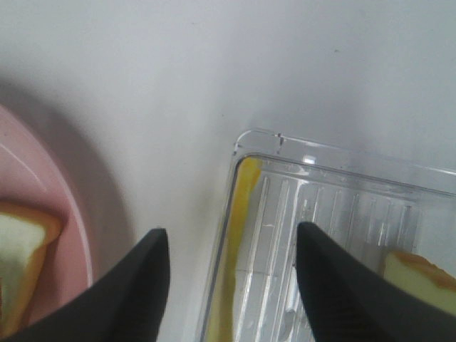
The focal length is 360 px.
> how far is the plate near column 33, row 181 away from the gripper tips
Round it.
The plate lies roughly 12 cm from the fingertips.
